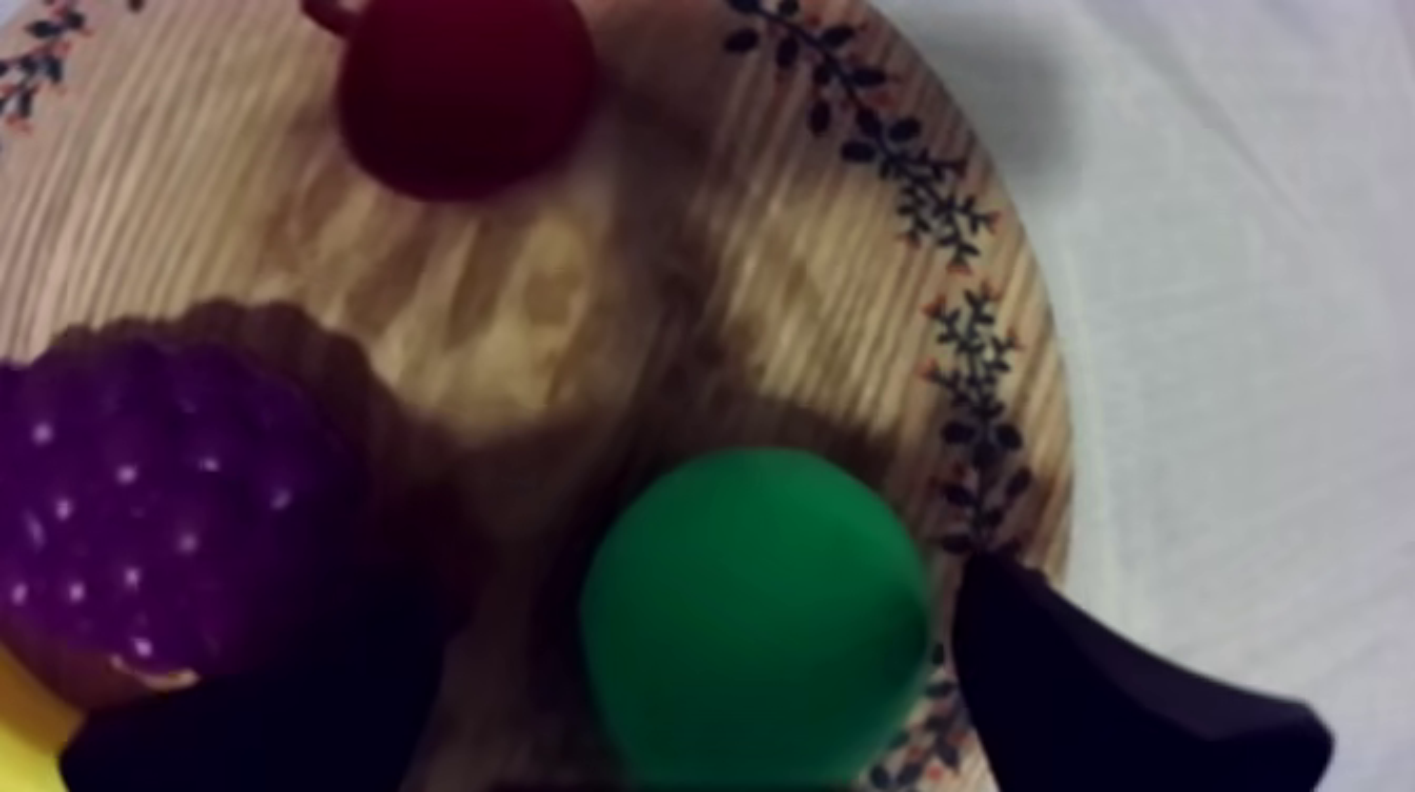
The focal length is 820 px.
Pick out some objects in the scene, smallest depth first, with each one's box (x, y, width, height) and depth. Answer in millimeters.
1. purple toy grapes: [0, 341, 366, 335]; 111 mm
2. green ball: [581, 449, 350, 339]; 124 mm
3. round wooden plate: [0, 0, 1072, 790]; 150 mm

